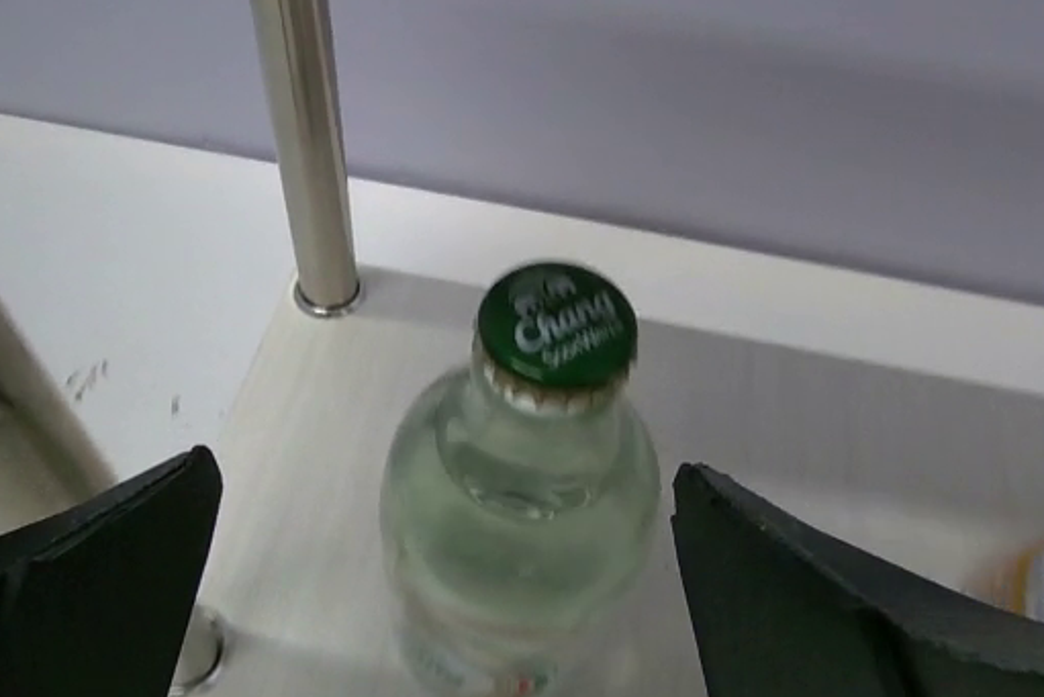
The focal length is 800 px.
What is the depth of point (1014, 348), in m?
0.423
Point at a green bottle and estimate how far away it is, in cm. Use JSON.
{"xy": [522, 483], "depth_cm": 15.0}
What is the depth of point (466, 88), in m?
0.412
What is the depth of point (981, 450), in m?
0.320
